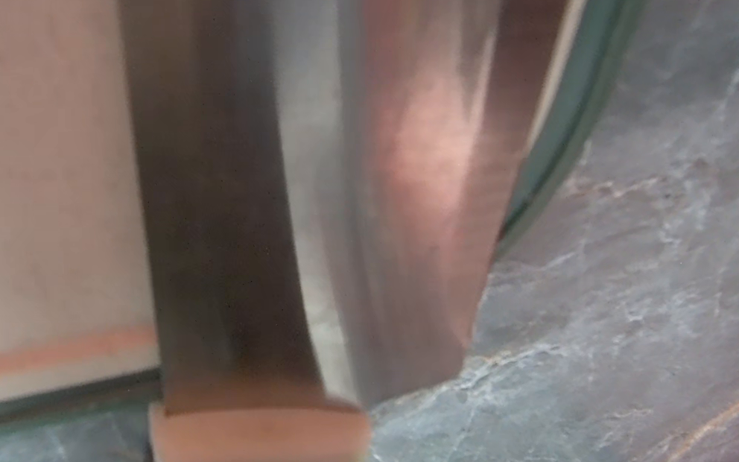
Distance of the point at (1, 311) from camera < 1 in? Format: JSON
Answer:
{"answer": false}
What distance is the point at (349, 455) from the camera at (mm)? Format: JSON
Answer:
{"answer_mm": 80}
